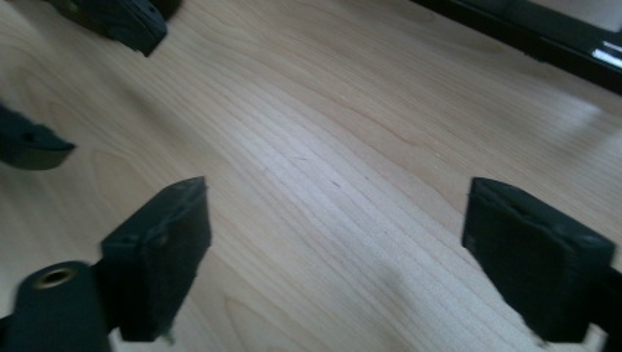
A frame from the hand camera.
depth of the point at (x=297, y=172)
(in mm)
181 mm
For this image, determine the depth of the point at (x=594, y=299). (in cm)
6.3 cm
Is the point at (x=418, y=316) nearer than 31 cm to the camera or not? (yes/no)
yes
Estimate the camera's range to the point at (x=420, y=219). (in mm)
163 mm
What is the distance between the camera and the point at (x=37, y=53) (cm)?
24.1 cm
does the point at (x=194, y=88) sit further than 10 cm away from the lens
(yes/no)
yes
